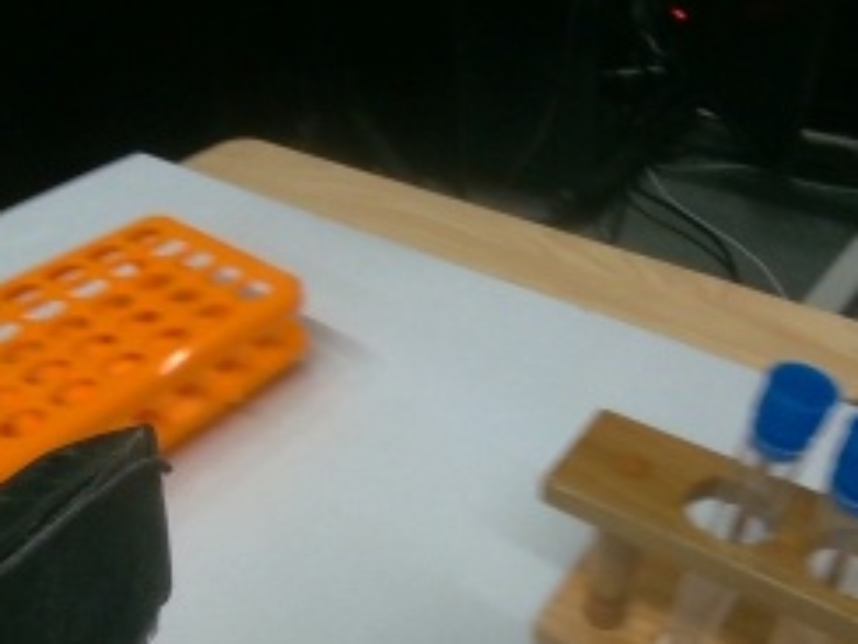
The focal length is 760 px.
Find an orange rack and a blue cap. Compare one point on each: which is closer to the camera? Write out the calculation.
Orange rack: pixel (134, 334), depth ≈ 32.9 cm
Blue cap: pixel (800, 393), depth ≈ 16.5 cm
Comparison: 16.5 < 32.9
Closer to the camera: blue cap
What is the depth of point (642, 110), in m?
1.790
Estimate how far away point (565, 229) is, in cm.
174.3
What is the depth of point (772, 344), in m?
0.410
